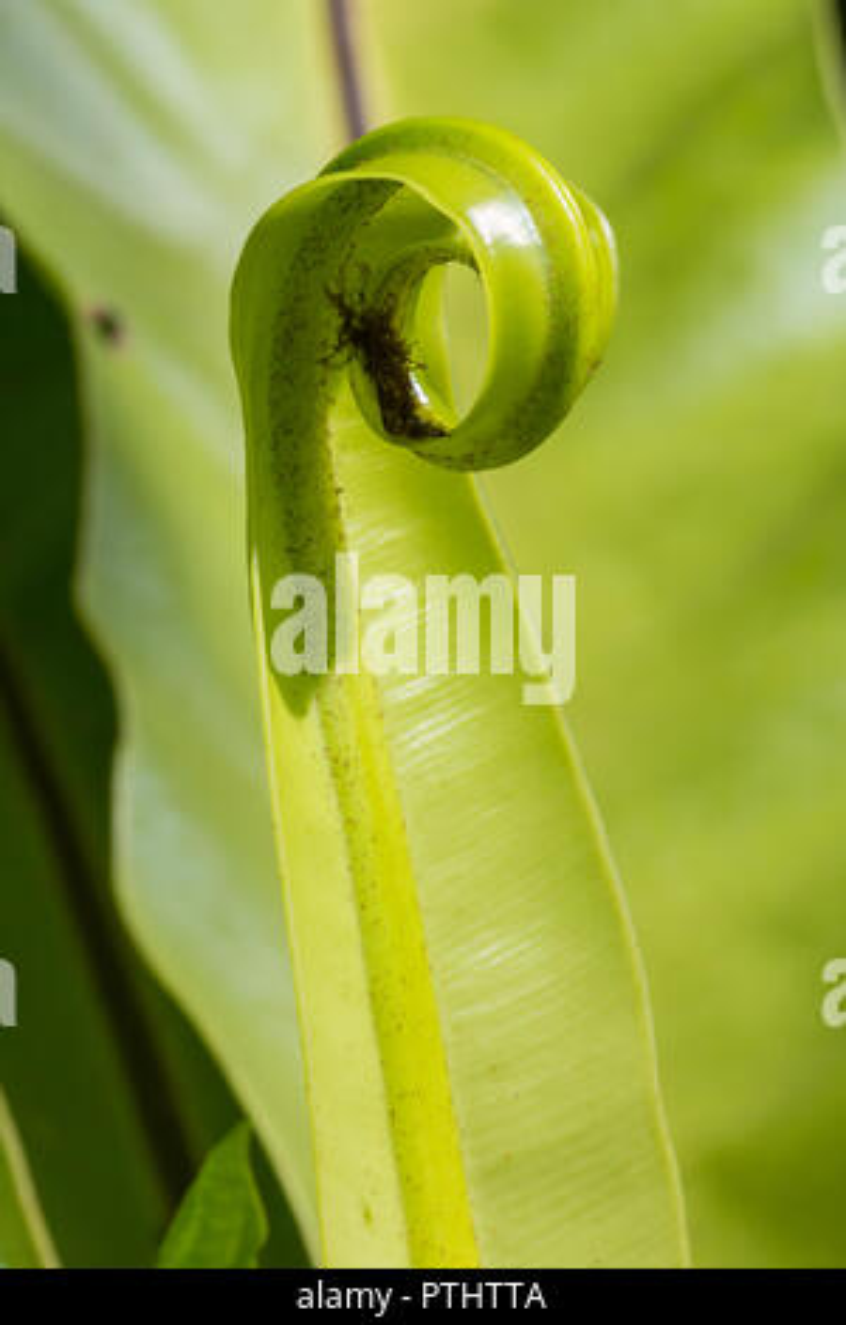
The range from the camera to the green leaf blade at (218, 1213) is 308 millimetres.
